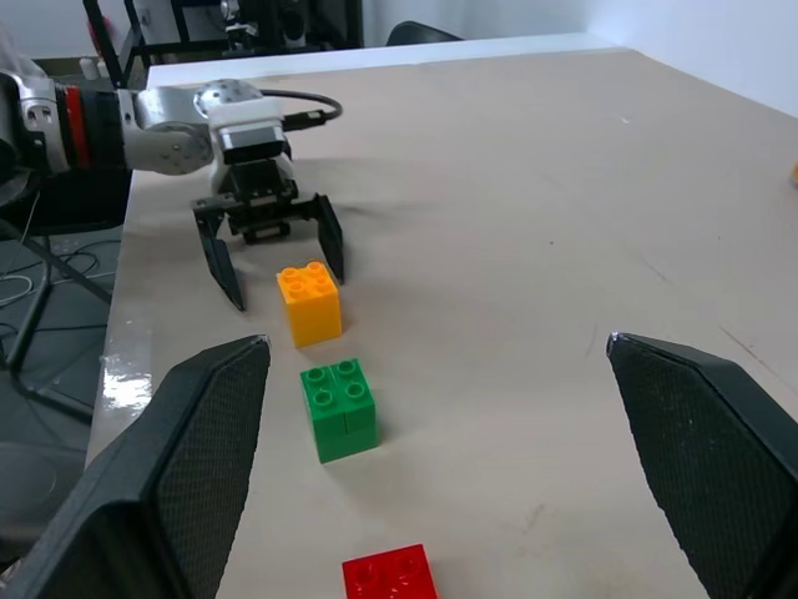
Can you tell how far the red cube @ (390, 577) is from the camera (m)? 0.169 metres
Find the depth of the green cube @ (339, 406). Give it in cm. 22.2 centimetres
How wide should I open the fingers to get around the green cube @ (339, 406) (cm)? 3.0 centimetres
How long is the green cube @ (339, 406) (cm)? 4.6 centimetres
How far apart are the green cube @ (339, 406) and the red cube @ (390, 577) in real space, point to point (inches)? 3.0 inches
